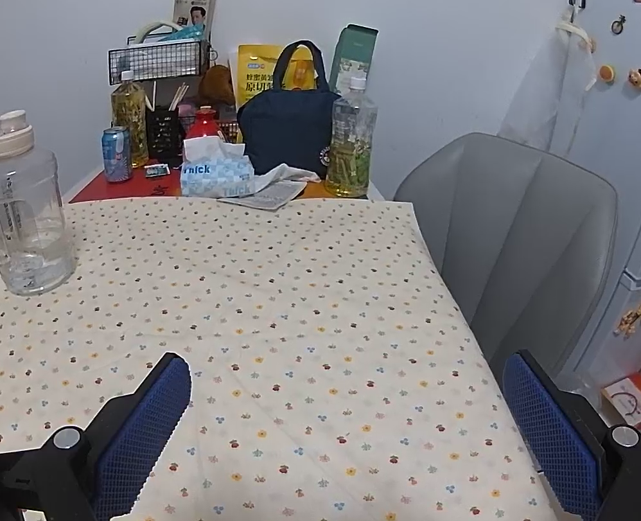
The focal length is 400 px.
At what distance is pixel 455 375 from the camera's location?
375 millimetres

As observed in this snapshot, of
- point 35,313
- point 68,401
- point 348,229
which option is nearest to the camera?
point 68,401

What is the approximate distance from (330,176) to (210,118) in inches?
11.14

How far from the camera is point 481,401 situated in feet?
1.134

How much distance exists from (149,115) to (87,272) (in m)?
0.553

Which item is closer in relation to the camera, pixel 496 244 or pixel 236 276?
pixel 236 276

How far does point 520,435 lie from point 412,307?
210 millimetres

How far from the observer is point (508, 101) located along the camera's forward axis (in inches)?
44.21

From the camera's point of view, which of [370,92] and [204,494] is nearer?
[204,494]

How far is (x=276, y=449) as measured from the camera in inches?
11.66

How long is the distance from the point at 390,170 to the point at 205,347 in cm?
97.0

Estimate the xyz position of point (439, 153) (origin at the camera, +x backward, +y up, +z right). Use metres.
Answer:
(-0.803, 0.230, 0.256)

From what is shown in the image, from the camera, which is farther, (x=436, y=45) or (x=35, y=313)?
(x=436, y=45)

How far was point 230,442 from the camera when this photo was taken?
297 millimetres

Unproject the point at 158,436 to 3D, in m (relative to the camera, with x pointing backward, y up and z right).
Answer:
(-0.090, -0.046, -0.043)

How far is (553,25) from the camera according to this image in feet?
3.194

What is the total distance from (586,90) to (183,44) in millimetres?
1134

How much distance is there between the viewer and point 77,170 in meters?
1.057

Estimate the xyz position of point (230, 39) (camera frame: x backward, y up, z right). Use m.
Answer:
(-0.954, 0.608, -0.257)

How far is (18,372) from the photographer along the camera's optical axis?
0.314 metres

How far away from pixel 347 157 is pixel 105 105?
2.549 ft

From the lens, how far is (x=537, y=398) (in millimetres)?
85

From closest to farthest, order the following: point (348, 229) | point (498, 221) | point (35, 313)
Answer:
point (35, 313) → point (348, 229) → point (498, 221)
